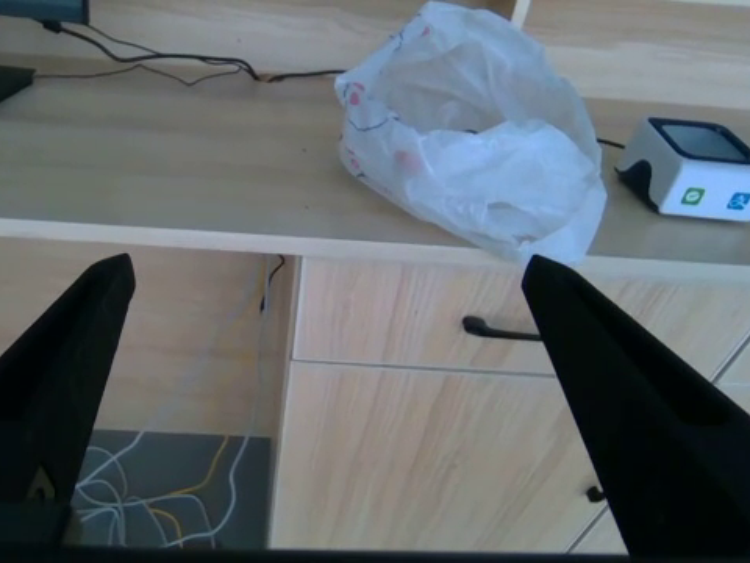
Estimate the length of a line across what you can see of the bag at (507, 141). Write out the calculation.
Actual span ≈ 23.7 cm
Edge pixels: (358, 67), (603, 189)
Span in the image = √((603 - 358)² + (189 - 67)²) = 274 px
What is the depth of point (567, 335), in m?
0.11
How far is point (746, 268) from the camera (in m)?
0.47
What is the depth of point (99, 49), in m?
0.79
